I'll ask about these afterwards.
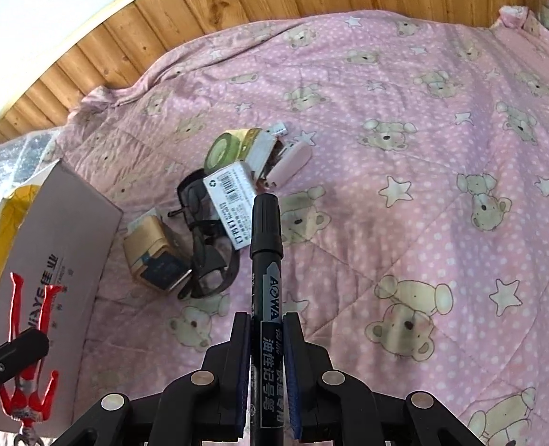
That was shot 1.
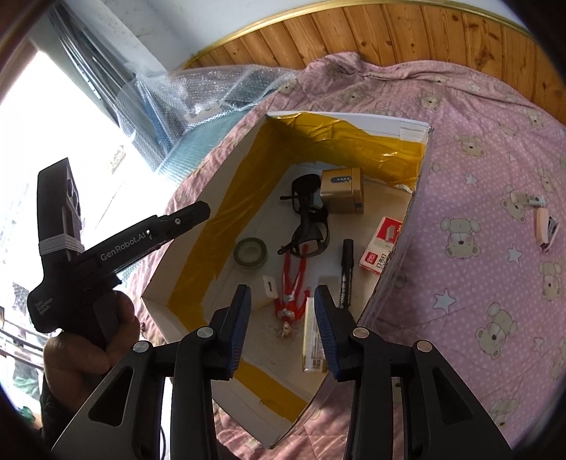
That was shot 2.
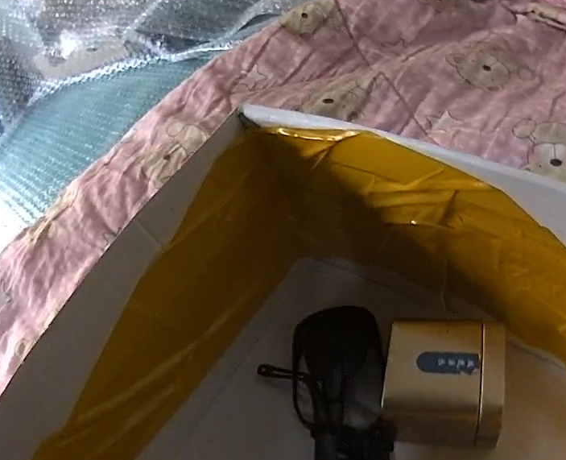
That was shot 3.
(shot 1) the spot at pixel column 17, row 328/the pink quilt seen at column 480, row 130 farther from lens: The pink quilt seen at column 480, row 130.
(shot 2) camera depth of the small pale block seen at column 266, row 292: 26.0 cm.
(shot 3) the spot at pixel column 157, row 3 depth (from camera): 56.1 cm.
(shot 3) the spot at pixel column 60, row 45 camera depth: 65.5 cm.
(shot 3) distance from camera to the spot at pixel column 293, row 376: 25.4 cm.
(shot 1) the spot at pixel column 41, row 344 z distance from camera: 12.4 cm.
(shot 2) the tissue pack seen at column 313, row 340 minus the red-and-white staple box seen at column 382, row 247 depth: -4.8 cm.
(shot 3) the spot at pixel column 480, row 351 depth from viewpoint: 19.2 cm.
